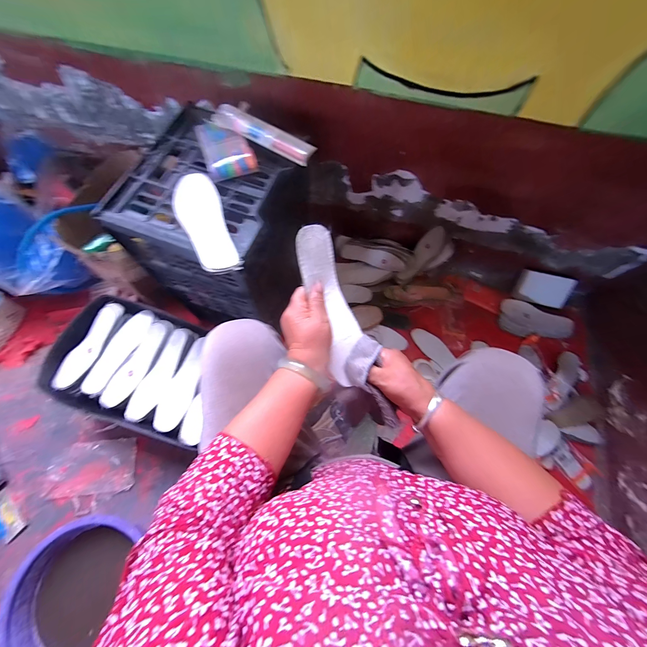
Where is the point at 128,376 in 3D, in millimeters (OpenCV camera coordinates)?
(-483, 131, 675)

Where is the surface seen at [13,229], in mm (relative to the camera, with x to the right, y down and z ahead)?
(-821, -248, 720)

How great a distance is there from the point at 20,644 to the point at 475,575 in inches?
37.21

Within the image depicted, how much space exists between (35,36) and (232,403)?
0.967 metres

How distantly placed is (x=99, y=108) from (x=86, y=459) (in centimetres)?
97.7

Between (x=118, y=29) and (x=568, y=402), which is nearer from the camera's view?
(x=118, y=29)

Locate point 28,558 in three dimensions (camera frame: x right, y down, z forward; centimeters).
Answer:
(-63.8, 51.0, 58.9)

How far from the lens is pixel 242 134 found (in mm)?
521

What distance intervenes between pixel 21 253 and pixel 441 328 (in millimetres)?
1234

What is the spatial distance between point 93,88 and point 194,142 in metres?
0.434

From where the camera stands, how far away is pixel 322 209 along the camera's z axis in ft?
2.864

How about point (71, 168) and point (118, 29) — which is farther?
point (71, 168)

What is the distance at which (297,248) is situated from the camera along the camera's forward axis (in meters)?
0.349

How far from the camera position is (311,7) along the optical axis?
48.4cm

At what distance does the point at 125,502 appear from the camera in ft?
2.353

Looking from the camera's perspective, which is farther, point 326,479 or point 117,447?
point 117,447

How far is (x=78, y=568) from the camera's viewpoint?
2.171 feet

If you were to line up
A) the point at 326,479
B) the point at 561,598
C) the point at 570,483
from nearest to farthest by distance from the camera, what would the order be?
the point at 561,598
the point at 326,479
the point at 570,483

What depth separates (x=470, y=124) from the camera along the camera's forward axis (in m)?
0.594

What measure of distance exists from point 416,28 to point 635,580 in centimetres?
77.7

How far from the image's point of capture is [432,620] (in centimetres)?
16.2

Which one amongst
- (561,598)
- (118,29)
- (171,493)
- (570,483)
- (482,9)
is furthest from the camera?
(570,483)

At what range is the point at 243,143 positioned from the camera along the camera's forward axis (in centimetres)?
52.2
